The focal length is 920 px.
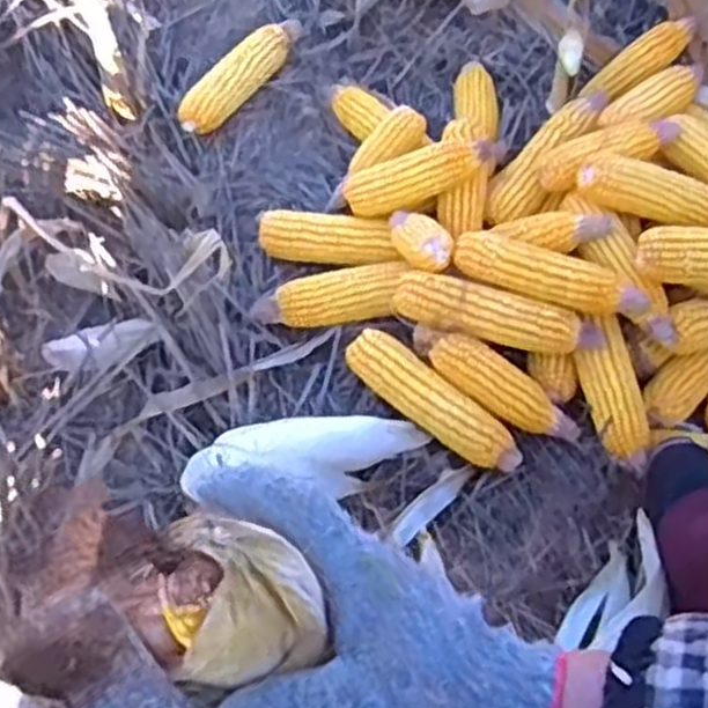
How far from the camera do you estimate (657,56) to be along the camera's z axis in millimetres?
1128

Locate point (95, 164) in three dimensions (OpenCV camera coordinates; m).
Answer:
(-0.296, -0.222, 1.083)

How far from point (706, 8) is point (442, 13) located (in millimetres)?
375

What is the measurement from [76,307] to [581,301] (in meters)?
0.584

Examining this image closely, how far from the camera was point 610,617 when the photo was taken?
32.46 inches

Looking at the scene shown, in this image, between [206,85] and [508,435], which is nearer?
[508,435]

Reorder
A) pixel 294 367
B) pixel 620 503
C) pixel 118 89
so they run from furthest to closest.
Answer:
pixel 118 89
pixel 294 367
pixel 620 503

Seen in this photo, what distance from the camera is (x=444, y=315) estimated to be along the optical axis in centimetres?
94.5

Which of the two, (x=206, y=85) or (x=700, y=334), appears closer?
(x=700, y=334)

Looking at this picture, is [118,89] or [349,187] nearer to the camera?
[349,187]

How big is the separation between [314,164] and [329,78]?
0.164 metres

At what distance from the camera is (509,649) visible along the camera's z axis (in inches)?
15.20

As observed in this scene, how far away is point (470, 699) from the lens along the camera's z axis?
0.365 m

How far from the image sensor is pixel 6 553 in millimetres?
864

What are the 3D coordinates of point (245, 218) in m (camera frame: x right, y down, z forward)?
(-0.130, -0.169, 1.135)

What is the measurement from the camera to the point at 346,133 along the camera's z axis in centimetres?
119.7

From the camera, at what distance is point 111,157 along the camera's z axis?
1057mm

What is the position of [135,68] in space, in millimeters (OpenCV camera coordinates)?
(-280, -373, 1200)

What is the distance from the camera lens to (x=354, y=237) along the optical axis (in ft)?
3.454

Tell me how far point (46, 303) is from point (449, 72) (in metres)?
0.610

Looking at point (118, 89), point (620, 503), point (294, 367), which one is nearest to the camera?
point (620, 503)

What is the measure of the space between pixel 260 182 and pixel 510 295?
394mm

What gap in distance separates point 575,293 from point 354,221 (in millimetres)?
272
